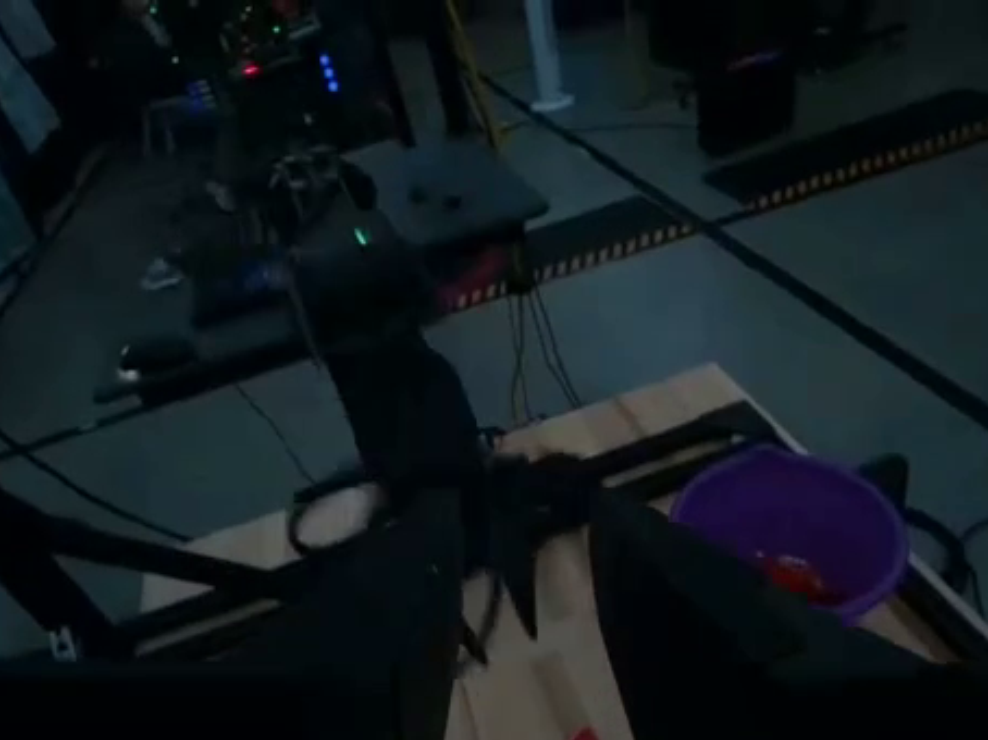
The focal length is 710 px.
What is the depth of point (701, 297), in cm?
267.3
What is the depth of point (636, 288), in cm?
282.1
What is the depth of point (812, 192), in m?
3.147
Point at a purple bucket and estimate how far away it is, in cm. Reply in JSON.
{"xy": [775, 503], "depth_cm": 61.8}
